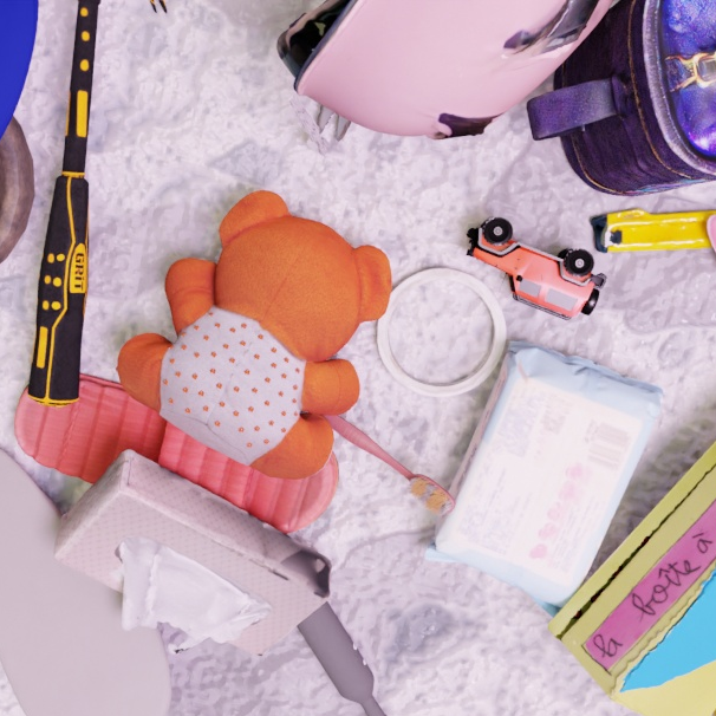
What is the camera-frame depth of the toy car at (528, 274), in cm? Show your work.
Edges: (467, 234), (602, 286)
Physical size parallel to the image plane ≈ 10.1 cm
Apparent size = √((602 − 467)² + (286 − 234)²) = 145 px
Focal length ≈ 1080 px
Depth = focal length × physical size ÷ apparent size = 1080 × 10.1 ÷ 145 = 75.2 cm
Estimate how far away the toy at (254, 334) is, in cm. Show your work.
Edges: (329, 226), (210, 447)
Physical size parallel to the image plane ≈ 17.2 cm
Apparent size = √((329 − 210)² + (447 − 226)²) = 251 px
Depth = focal length × physical size ÷ apparent size = 1080 × 17.2 ÷ 251 = 74.0 cm
